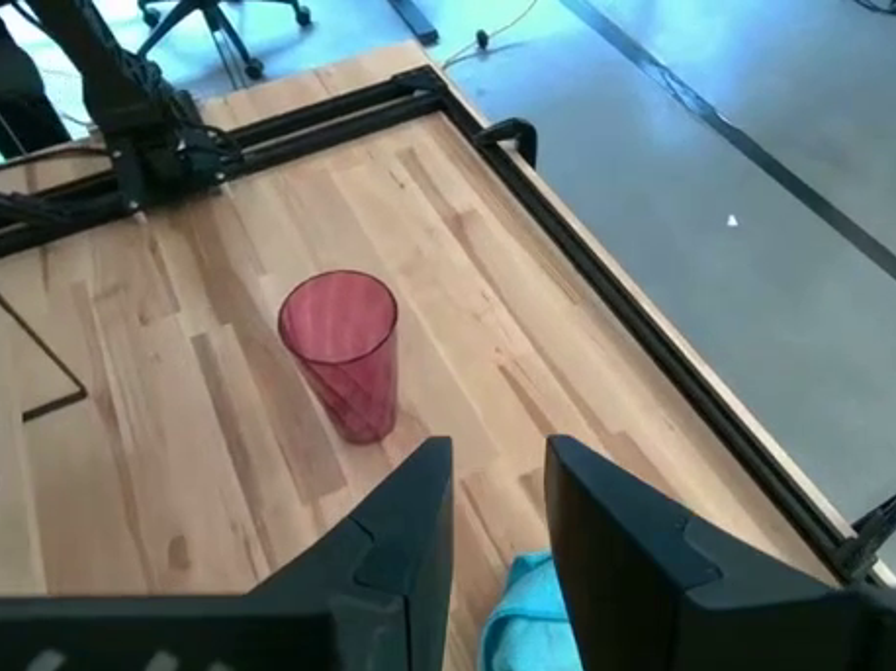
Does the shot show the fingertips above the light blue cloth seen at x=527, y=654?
yes
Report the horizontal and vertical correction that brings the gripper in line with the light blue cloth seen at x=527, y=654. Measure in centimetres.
right by 4.6 cm, down by 29.6 cm
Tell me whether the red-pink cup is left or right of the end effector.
left
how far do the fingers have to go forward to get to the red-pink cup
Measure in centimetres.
40.4 cm
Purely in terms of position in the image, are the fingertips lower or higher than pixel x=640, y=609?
higher
